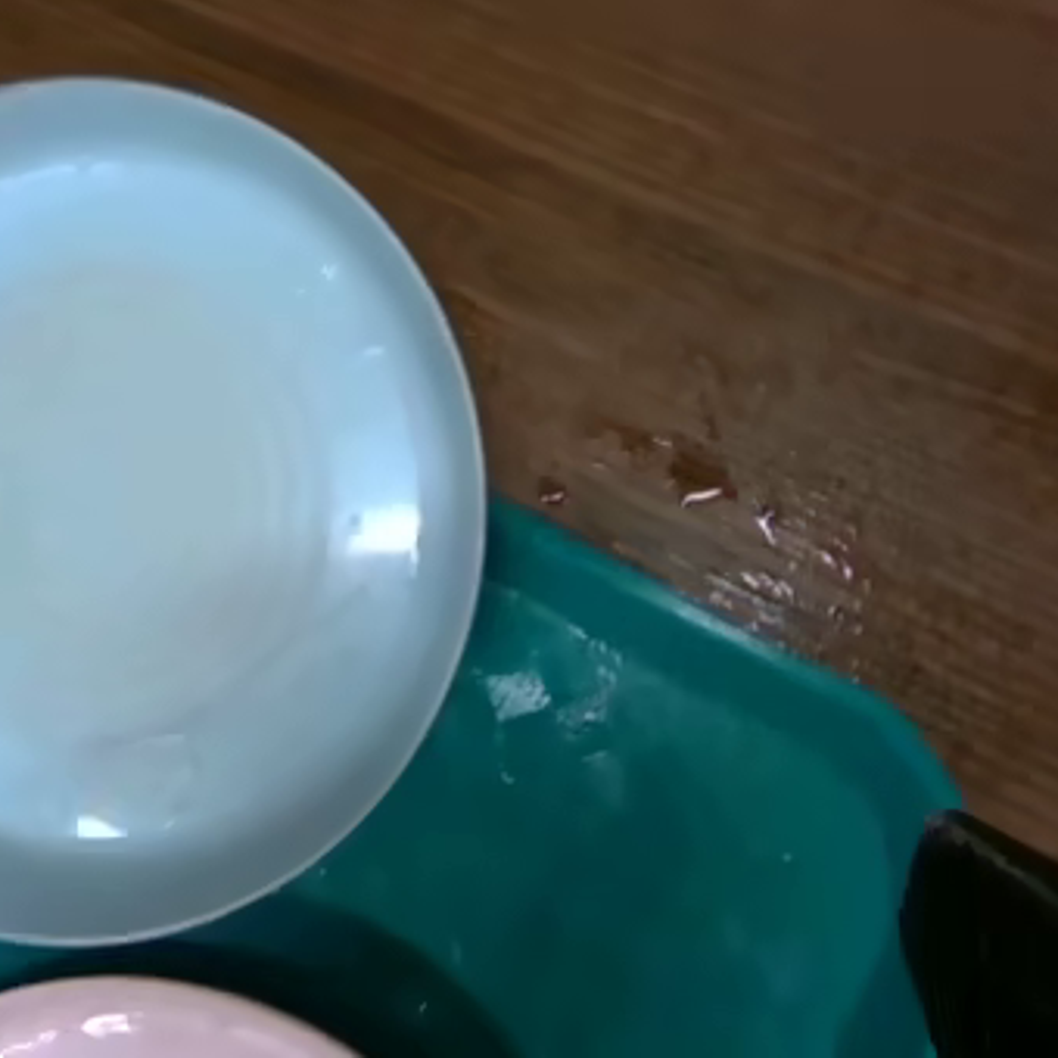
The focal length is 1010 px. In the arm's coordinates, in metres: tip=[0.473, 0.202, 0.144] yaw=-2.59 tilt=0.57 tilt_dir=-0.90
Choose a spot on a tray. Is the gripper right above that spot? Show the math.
Tray: pixel (608, 888)
Spot straight below the gripper: (467, 727)
Offset right in the image ≈ 0.032 m
Offset up in the image ≈ -0.036 m
Image right, in the arm's axes = (cos(yaw), sin(yaw)) = (cos(-2.59), sin(-2.59)) = (-0.852, -0.524)
Image up, in the arm's axes = (-sin(yaw), cos(yaw)) = (0.524, -0.852)
Move = offset right × image right + offset up × image up = 0.032 × (-0.852, -0.524) + (-0.036) × (0.524, -0.852) = (-0.046, 0.014) m
Target = tip + move = (0.473, 0.202) + (-0.046, 0.014) = (0.427, 0.216) m
Length of the move = √((-0.046)² + 0.014²) = 0.048 m
Lined up (within 0.02 m)? 0.048 ≥ 0.02, so no
